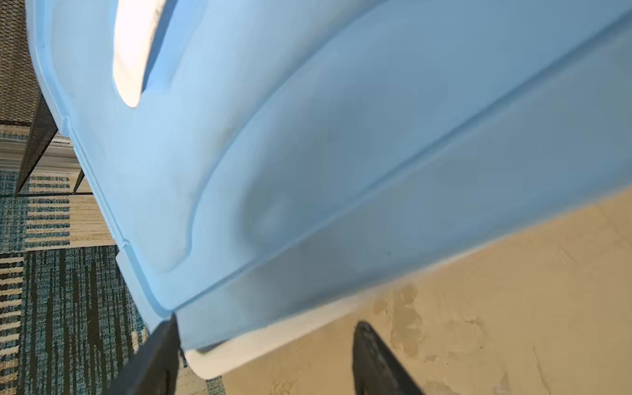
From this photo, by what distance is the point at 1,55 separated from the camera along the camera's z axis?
34.5cm

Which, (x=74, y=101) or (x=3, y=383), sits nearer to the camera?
(x=74, y=101)

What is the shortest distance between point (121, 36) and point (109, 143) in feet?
0.26

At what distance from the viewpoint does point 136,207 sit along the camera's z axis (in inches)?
7.01

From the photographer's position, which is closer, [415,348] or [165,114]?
[165,114]

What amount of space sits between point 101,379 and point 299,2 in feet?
1.81

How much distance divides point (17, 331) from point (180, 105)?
1.586 feet

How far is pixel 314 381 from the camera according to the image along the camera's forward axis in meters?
0.37

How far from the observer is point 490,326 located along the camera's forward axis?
0.854 ft

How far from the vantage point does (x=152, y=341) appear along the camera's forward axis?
7.6 centimetres

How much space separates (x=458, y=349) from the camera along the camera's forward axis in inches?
10.80

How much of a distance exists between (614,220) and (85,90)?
1.078 ft

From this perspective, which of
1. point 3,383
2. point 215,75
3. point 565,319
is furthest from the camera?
point 3,383

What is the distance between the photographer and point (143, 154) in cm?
15.7

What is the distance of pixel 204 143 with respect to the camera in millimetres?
126

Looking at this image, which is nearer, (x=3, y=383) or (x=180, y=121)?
(x=180, y=121)

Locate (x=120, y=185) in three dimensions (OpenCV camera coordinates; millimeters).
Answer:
(-123, -7, 182)

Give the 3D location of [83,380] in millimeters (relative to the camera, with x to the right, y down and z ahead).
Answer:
(-324, 239, 421)

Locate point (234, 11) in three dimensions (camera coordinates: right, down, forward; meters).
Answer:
(-0.026, -0.056, 0.093)

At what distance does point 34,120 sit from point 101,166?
227 millimetres

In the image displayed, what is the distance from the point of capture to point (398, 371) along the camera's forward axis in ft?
0.27

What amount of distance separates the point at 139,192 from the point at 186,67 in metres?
0.09

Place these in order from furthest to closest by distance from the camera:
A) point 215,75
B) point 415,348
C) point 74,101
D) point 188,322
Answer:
1. point 415,348
2. point 74,101
3. point 188,322
4. point 215,75
